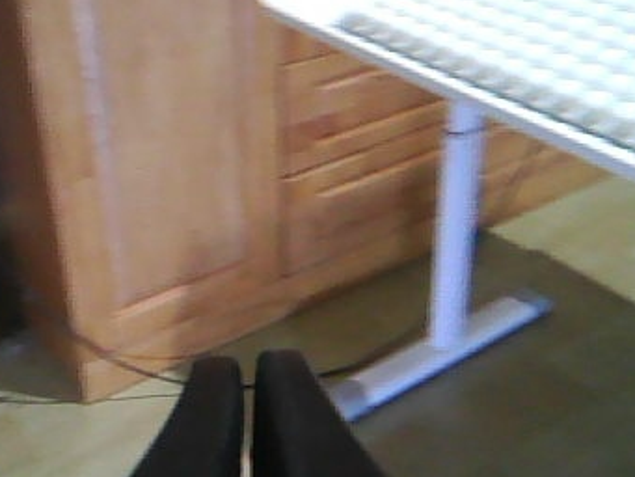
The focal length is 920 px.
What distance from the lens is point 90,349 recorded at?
4.584ft

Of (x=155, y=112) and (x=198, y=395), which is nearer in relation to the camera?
(x=198, y=395)

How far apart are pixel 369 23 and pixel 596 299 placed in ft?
2.911

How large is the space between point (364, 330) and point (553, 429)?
35.0cm

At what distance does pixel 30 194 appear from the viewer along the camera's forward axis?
4.291 ft

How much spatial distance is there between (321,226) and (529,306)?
388 mm

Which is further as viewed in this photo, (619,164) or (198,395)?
(619,164)

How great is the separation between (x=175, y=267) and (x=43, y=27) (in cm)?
45.4

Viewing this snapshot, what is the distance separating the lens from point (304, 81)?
1.416 meters

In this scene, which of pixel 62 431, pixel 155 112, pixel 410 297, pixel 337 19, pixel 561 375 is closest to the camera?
pixel 337 19

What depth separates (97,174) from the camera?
1.260 m

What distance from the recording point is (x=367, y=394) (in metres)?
1.433

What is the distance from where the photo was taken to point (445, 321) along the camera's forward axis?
1497 millimetres

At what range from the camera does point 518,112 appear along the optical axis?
0.856 meters

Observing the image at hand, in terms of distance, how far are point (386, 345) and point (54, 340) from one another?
0.550 meters

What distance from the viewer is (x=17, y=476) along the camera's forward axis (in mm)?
1312

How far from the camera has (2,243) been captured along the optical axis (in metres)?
1.522

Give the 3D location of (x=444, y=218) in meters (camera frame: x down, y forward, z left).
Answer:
(-0.030, 1.407, -0.190)

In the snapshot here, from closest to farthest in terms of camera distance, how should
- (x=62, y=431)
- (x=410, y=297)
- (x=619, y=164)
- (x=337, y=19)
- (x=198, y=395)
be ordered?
(x=198, y=395), (x=619, y=164), (x=337, y=19), (x=62, y=431), (x=410, y=297)

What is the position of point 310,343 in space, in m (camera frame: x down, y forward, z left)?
(0.180, 1.584, 0.013)

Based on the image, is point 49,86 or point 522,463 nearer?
point 49,86

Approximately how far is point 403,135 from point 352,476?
1539mm

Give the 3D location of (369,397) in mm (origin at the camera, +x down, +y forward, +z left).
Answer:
(243, 1431, -78)
